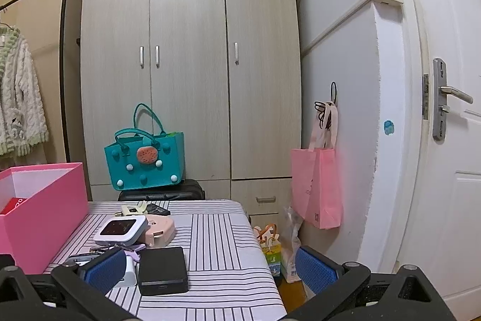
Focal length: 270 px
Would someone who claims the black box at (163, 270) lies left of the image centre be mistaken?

no

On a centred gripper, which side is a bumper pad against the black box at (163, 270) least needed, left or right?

right

